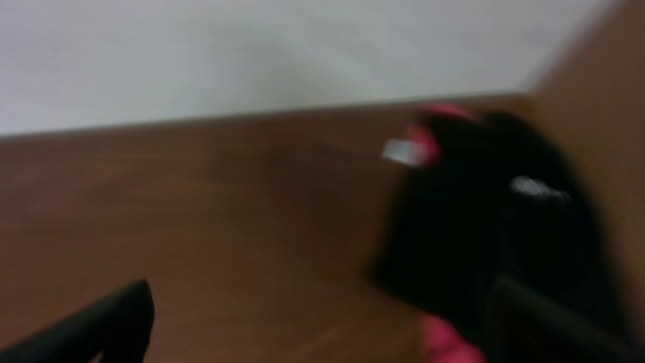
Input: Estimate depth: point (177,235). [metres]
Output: 0.403 m
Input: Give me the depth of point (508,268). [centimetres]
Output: 43.9 cm
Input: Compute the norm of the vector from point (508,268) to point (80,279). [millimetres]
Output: 508 mm
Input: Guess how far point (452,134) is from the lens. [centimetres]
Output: 52.9 cm
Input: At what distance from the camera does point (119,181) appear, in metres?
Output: 0.419 m
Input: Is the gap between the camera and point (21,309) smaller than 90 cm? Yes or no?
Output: yes
